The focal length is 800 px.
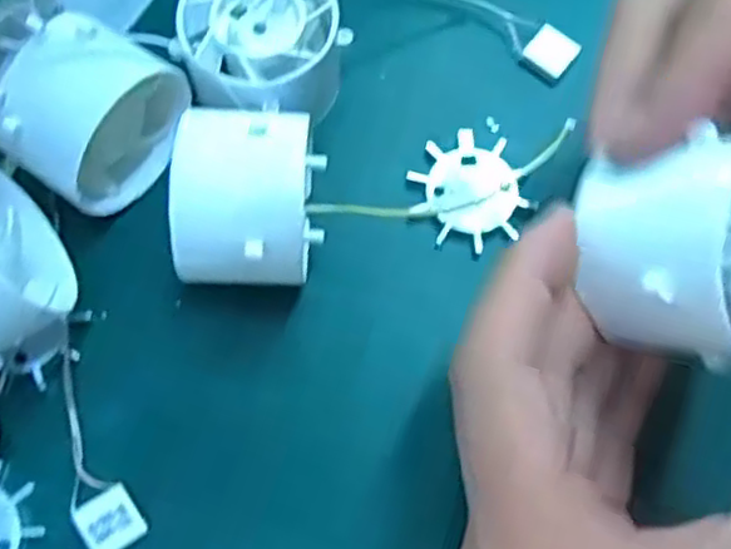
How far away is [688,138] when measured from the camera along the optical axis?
0.183 metres

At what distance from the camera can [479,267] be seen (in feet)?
0.840

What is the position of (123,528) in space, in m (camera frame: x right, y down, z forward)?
(-0.067, 0.070, 0.223)

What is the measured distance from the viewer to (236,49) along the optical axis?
9.46 inches

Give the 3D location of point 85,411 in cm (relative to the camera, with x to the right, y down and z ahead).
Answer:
(-8.3, 4.1, 23.7)

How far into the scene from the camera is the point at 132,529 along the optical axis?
0.224 metres

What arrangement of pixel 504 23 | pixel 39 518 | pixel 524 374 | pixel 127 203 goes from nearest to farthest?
pixel 524 374
pixel 39 518
pixel 127 203
pixel 504 23

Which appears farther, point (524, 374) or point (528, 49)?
point (528, 49)

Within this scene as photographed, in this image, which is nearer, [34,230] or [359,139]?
[34,230]

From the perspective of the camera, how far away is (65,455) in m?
0.233

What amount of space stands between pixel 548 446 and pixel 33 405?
0.515 feet

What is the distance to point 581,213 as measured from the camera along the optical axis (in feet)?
0.628

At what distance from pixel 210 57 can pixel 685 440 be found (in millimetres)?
187

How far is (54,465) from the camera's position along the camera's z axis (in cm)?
23.2

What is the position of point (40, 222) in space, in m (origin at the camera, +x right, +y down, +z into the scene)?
(-0.096, -0.015, 0.235)

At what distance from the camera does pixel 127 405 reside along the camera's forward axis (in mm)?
241

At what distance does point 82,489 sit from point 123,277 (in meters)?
0.064

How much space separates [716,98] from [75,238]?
0.184 m

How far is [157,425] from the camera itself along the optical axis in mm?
240

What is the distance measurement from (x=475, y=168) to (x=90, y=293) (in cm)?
12.9

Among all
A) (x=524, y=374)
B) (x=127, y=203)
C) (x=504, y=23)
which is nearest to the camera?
(x=524, y=374)

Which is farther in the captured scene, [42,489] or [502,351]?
[42,489]

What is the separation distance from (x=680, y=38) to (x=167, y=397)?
0.172 m
